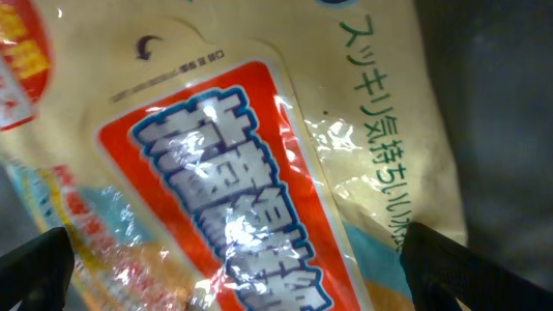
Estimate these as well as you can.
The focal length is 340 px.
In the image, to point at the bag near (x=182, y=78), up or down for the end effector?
Go up to aim at the bag near (x=182, y=78).

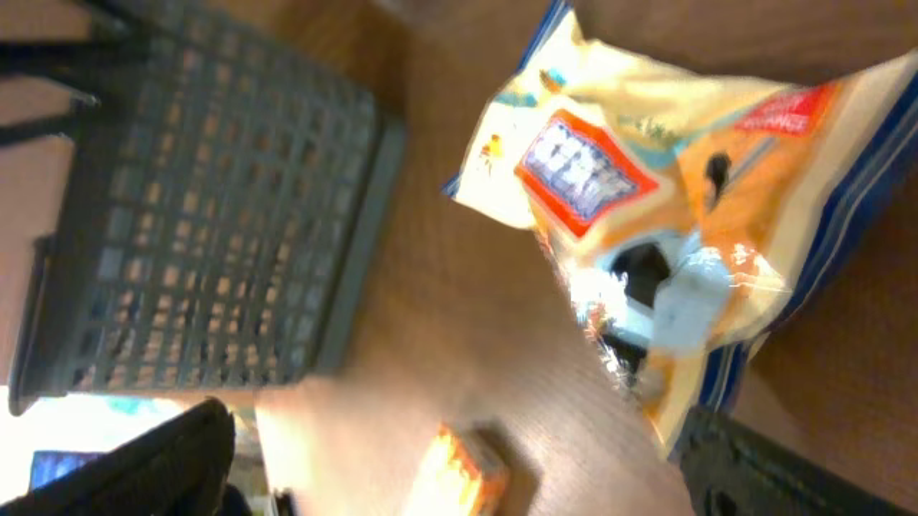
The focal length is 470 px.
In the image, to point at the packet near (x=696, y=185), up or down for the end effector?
Go up to aim at the packet near (x=696, y=185).

